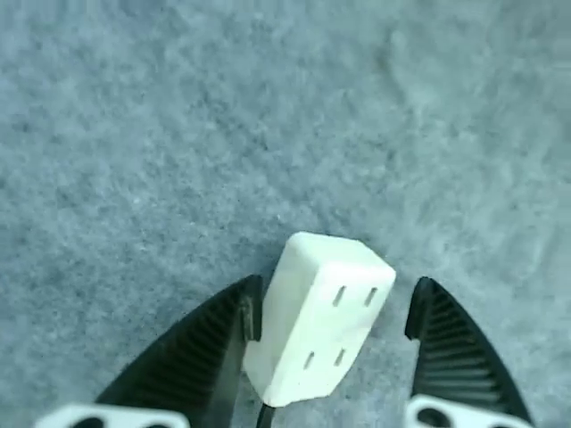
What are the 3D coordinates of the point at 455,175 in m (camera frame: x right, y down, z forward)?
(0.051, -0.012, 0.129)

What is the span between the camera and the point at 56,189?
124 mm

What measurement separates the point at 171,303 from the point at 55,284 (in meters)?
0.037

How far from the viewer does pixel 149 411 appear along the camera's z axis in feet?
0.247

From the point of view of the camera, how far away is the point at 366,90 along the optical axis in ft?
0.399

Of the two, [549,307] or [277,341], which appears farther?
[549,307]

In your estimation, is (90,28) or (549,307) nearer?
(90,28)

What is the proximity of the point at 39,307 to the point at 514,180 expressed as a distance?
159 mm

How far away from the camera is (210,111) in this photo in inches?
4.77

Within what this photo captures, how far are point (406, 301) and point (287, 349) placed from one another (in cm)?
5.0

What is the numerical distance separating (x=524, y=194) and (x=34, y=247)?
0.158 meters

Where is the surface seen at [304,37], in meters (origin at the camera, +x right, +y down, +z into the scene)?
(0.003, -0.052, 0.118)

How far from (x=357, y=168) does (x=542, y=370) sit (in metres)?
0.102

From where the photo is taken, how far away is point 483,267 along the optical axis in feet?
0.446

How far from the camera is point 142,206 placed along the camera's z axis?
0.126 meters

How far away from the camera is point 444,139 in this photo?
12.6 cm

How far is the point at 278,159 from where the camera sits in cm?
12.5

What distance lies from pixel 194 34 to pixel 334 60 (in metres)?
0.041

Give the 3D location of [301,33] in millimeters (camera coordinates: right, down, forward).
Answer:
(2, -53, 118)

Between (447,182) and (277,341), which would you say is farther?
(447,182)

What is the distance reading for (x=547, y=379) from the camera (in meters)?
0.147
